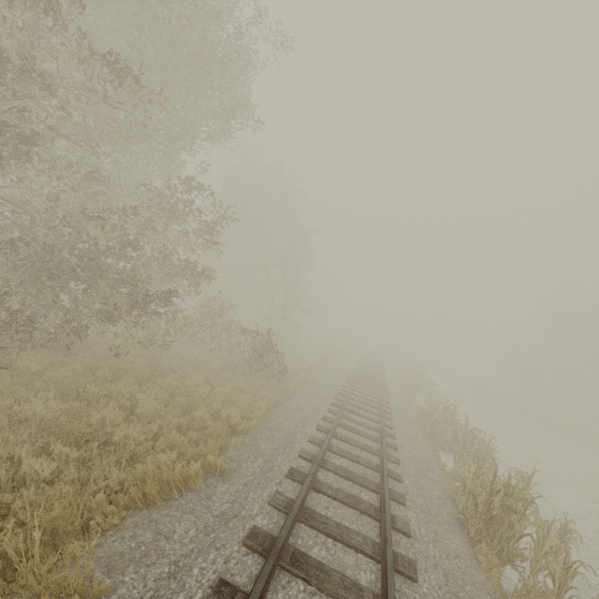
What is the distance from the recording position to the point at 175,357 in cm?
1262

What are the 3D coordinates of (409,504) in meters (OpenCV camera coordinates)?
(2.38, 4.44, 6.48)

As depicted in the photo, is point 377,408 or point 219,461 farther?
point 377,408

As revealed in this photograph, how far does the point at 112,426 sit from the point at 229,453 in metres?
2.62

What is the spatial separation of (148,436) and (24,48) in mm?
9376

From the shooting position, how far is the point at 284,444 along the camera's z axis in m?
7.68

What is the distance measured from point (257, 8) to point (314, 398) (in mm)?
14333

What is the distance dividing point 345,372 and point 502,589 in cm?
1460

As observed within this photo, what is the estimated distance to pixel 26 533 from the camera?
381 cm

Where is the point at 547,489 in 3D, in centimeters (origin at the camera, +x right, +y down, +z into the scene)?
(1058, 811, 1275)

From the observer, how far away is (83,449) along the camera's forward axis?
18.6ft

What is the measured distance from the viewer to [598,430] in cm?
3312

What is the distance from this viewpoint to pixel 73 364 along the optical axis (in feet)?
27.3

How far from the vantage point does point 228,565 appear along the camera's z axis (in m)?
3.80

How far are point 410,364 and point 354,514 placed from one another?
30.8 m

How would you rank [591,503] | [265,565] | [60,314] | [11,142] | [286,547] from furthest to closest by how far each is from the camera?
[591,503] > [60,314] > [11,142] > [286,547] > [265,565]

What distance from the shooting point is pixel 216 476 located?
5.64 metres

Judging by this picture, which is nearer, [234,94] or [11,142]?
[11,142]

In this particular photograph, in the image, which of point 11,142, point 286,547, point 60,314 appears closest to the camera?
point 286,547

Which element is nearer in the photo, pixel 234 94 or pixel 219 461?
pixel 219 461

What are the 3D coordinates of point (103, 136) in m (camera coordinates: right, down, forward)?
(-7.02, -5.85, 10.72)

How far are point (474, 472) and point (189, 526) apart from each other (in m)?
6.97
